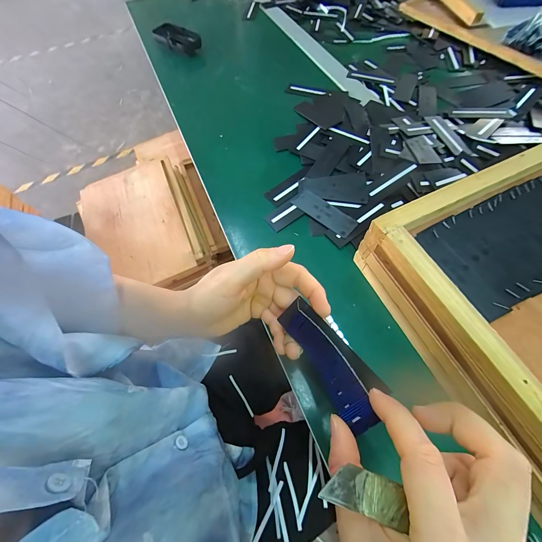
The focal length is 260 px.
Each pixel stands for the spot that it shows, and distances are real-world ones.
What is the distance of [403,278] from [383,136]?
0.927 feet

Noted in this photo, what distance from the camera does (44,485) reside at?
0.483ft

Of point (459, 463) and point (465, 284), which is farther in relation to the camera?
point (465, 284)

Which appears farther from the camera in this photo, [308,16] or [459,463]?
[308,16]

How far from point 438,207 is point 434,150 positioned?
0.619 feet

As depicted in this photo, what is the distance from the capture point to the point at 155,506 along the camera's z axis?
0.605 feet

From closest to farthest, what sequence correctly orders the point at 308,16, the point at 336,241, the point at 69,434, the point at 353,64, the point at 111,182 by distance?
the point at 69,434, the point at 336,241, the point at 353,64, the point at 308,16, the point at 111,182

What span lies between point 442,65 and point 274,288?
62.2cm

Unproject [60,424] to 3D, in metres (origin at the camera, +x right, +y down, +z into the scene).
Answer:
(-0.136, 0.099, 0.170)

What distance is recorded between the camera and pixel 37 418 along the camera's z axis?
0.527 ft

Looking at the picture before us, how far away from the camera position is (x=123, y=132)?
72.94 inches

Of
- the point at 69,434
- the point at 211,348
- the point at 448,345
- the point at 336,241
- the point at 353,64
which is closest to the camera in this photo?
the point at 69,434

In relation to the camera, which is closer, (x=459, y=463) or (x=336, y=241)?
(x=459, y=463)

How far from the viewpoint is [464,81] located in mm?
497

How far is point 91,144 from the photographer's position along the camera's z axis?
5.771ft

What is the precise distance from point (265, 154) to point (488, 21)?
1.885 ft

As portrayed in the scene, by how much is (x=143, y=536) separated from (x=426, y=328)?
0.862 feet

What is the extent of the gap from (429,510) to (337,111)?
50.7cm

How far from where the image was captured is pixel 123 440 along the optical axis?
20.6cm

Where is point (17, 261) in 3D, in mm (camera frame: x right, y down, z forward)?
(-167, -6, 173)

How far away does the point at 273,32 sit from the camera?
626 millimetres

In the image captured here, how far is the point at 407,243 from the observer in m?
0.233

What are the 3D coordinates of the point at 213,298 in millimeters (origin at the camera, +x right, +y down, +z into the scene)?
(-41, 20, 189)
